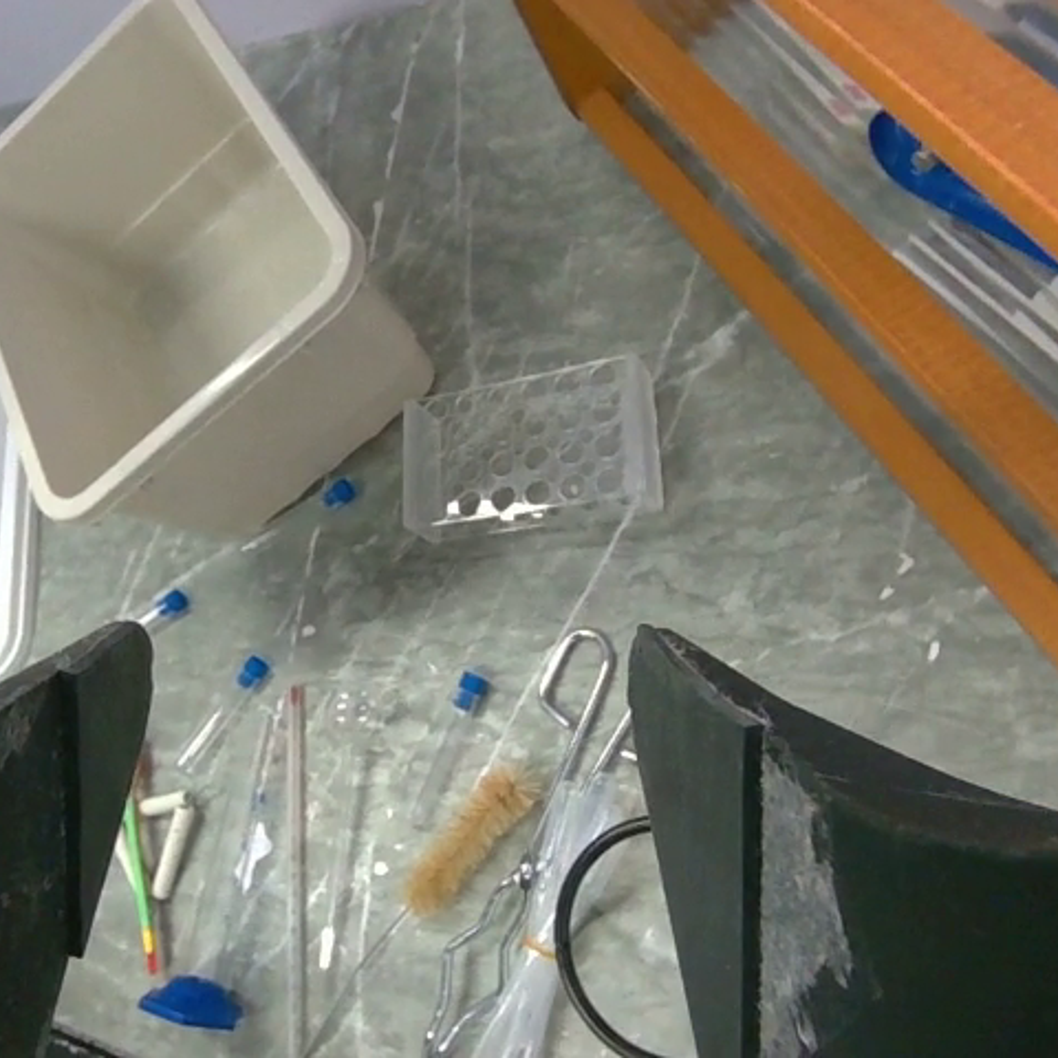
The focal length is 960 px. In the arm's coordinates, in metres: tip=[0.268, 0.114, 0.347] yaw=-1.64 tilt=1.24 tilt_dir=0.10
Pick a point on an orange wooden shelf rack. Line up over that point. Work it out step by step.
Orange wooden shelf rack: at (973, 395)
Where the gripper would land: (745, 782)
Gap right in the picture ≈ 0.104 m
Gap up in the picture ≈ 0.101 m
Picture right, in the arm's axes = (cos(yaw), sin(yaw)) = (cos(-1.64), sin(-1.64)) = (-0.069, -0.998)
Picture up, in the arm's axes = (-sin(yaw), cos(yaw)) = (0.998, -0.069)
Move = gap right · picture right + gap up · picture up = 0.104 · (-0.069, -0.998) + 0.101 · (0.998, -0.069) = (0.094, -0.111) m
Goal = tip + move = (0.268, 0.114) + (0.094, -0.111) = (0.362, 0.003) m
Distance to move = √(0.094² + (-0.111)²) = 0.145 m
Lined up to begin with (within 0.02 m)? 0.145 ≥ 0.02, so no
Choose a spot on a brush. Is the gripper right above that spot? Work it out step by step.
Brush: at (470, 838)
Where the gripper would land: (745, 782)
Gap right in the picture ≈ -0.137 m
Gap up in the picture ≈ -0.024 m
Picture right, in the arm's axes = (cos(yaw), sin(yaw)) = (cos(-1.64), sin(-1.64)) = (-0.069, -0.998)
Picture up, in the arm's axes = (-sin(yaw), cos(yaw)) = (0.998, -0.069)
Move = gap right · picture right + gap up · picture up = -0.137 · (-0.069, -0.998) + (-0.024) · (0.998, -0.069) = (-0.014, 0.138) m
Goal = tip + move = (0.268, 0.114) + (-0.014, 0.138) = (0.254, 0.252) m
Distance to move = √((-0.014)² + 0.138²) = 0.139 m
Lined up (within 0.02 m)? 0.139 ≥ 0.02, so no
